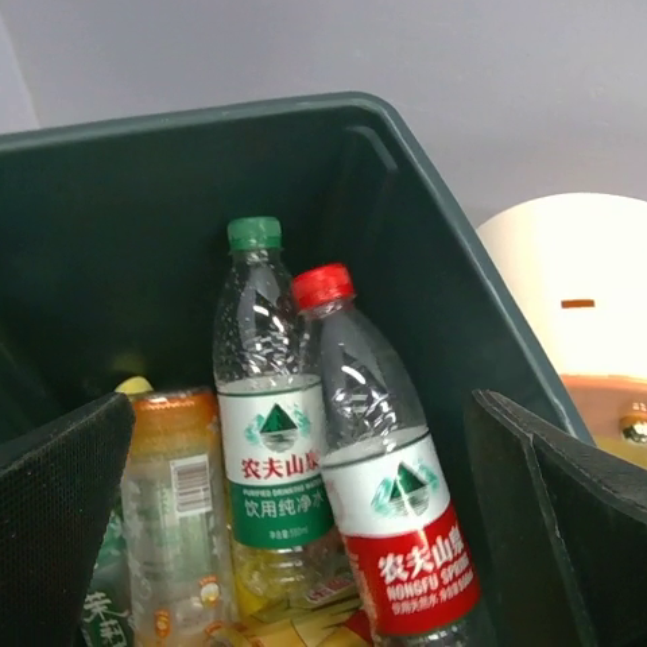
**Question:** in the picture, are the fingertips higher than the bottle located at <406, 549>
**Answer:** Yes.

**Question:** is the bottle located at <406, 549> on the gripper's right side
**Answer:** Yes.

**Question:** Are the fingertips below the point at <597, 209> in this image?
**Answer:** Yes.

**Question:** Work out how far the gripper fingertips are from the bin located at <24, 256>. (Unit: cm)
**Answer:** 24.5 cm.

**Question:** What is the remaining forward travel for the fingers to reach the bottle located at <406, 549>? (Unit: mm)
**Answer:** 21 mm.

